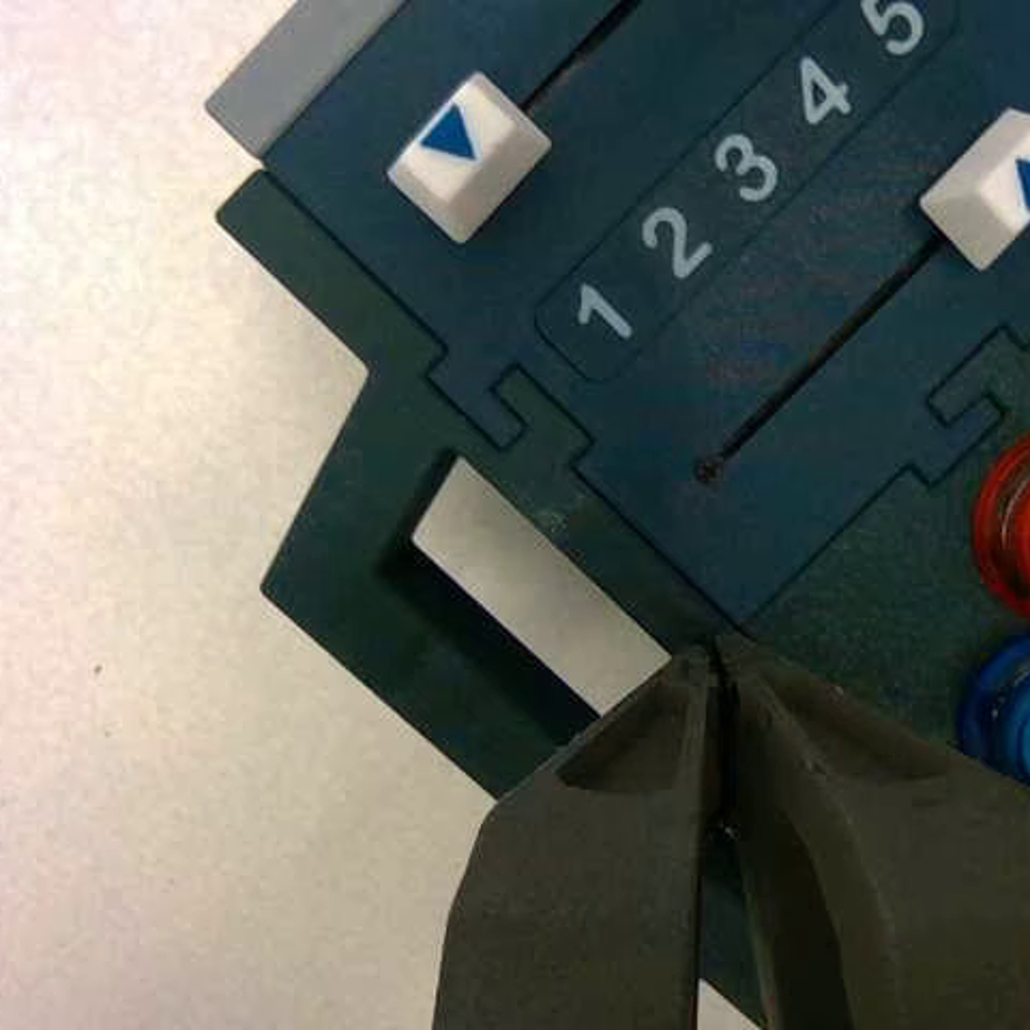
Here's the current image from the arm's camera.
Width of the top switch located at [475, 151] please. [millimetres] approximately 19 millimeters
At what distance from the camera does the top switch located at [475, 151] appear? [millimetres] approximately 123 millimeters
